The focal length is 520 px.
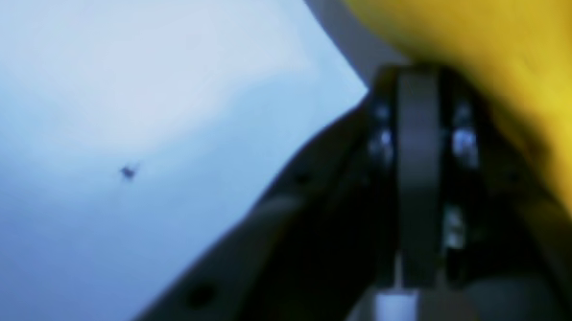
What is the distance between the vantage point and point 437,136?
9.1cm

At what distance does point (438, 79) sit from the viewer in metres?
0.10

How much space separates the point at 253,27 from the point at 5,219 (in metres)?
0.06

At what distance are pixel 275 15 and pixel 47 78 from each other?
0.05 metres

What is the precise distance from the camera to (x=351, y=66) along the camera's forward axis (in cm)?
10.7

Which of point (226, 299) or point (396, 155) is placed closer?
point (226, 299)

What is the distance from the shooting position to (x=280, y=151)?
4.37 inches

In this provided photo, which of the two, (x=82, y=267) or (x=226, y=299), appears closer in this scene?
(x=226, y=299)

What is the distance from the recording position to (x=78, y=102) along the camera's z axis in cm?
11.8

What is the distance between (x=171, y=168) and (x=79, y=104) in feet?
0.07

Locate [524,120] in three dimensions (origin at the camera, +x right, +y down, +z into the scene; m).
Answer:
(0.047, -0.008, 0.097)

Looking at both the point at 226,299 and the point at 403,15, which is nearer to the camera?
the point at 226,299

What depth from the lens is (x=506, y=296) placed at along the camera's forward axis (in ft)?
0.25

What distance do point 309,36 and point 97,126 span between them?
0.153ft

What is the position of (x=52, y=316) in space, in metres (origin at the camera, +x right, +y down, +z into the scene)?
(-0.045, 0.031, 0.121)

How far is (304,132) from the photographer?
0.362 ft

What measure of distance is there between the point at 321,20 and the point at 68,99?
54 mm

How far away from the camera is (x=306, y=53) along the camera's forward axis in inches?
4.30

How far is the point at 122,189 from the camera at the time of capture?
0.12m

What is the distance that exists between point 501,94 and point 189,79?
0.210 feet

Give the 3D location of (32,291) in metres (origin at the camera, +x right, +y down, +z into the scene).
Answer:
(-0.049, 0.026, 0.122)
